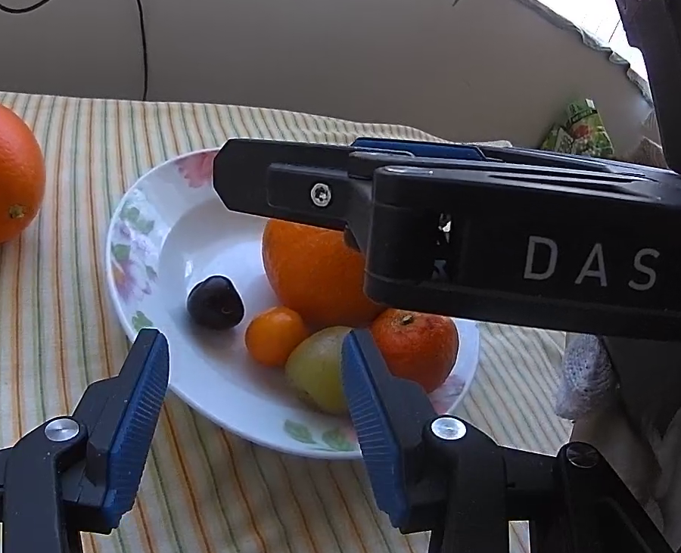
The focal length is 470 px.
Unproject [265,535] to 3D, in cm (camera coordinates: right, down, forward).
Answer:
(-2.2, 9.1, 14.4)

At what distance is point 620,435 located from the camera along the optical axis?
0.344ft

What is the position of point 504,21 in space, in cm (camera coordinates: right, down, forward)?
(26.5, -36.8, 59.8)

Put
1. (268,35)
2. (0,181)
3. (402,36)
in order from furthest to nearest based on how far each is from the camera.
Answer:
(402,36) > (268,35) > (0,181)

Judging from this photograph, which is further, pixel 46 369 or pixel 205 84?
pixel 205 84

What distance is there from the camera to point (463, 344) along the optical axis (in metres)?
0.212

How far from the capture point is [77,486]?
6.2 cm

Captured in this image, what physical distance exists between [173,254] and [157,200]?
0.027 meters

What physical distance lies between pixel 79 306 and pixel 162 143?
0.140m

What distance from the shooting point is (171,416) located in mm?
161

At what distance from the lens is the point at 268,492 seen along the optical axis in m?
0.156

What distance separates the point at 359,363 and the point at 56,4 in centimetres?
47.0

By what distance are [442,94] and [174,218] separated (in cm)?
57.0

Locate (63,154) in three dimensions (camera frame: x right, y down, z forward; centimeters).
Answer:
(-15.9, -6.9, 22.8)

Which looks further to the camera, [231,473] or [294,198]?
[231,473]

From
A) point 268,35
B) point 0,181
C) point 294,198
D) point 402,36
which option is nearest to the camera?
point 294,198

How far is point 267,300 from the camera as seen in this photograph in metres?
0.214

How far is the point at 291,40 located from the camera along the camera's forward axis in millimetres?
499

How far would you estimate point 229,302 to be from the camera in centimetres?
18.5

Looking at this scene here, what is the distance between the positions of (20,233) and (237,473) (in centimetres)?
14.8

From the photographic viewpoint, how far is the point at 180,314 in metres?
0.179

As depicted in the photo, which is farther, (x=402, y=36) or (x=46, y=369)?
(x=402, y=36)

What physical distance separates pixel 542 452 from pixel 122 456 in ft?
0.727
